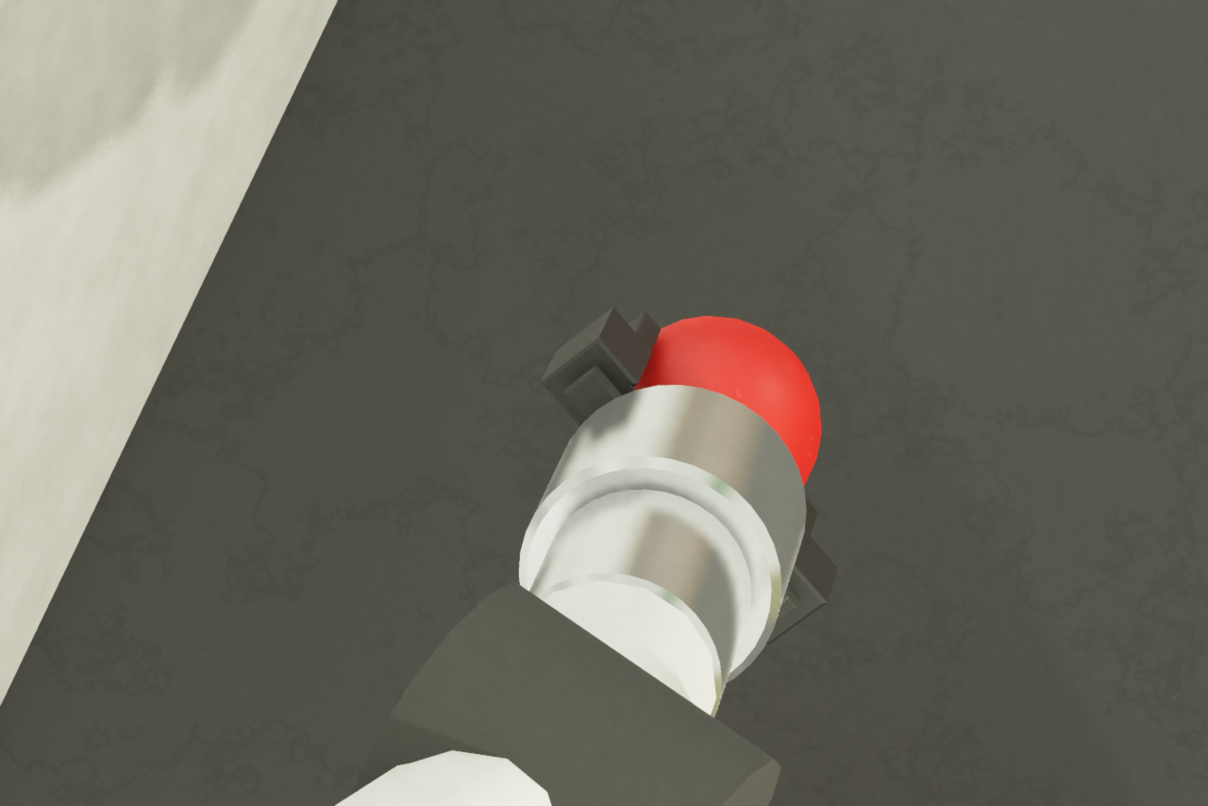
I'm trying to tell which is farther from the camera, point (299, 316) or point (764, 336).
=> Point (299, 316)
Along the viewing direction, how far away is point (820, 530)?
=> Roughly 1.68 m
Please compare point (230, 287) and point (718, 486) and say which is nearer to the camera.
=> Point (718, 486)
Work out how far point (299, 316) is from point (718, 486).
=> Roughly 0.51 m
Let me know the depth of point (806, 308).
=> Roughly 1.72 m
